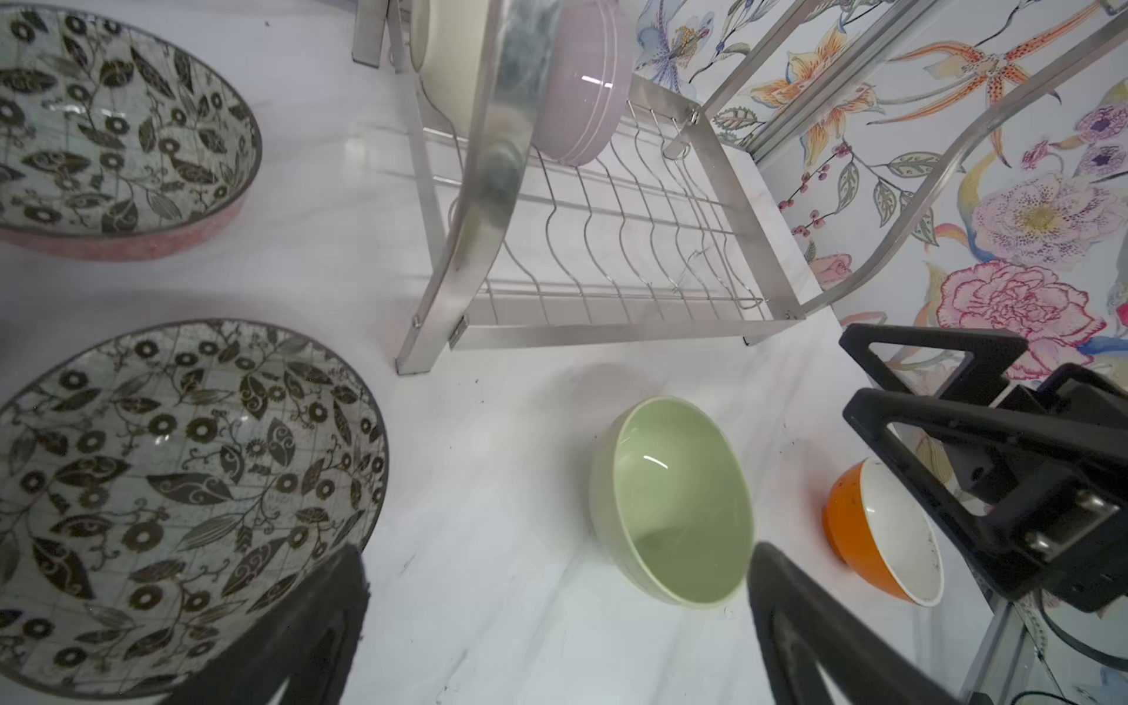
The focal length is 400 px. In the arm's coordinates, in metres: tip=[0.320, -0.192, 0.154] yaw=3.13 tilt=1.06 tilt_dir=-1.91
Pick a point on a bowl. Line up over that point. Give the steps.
Bowl: at (667, 488)
Spot straight below the gripper: (408, 577)
Gap right in the picture ≈ 0.177 m
Gap up in the picture ≈ 0.054 m
Picture right, in the arm's axes = (cos(yaw), sin(yaw)) = (cos(3.13), sin(3.13)) = (-1.000, 0.012)
Picture up, in the arm's axes = (-sin(yaw), cos(yaw)) = (-0.012, -1.000)
Move = gap right × picture right + gap up × picture up = 0.177 × (-1.000, 0.012) + 0.054 × (-0.012, -1.000) = (-0.178, -0.052) m
Goal = tip + move = (0.320, -0.192) + (-0.178, -0.052) = (0.142, -0.244) m
Length of the move = √((-0.178)² + (-0.052)²) = 0.185 m
Lined up already (within 0.02 m)? 0.185 ≥ 0.02, so no
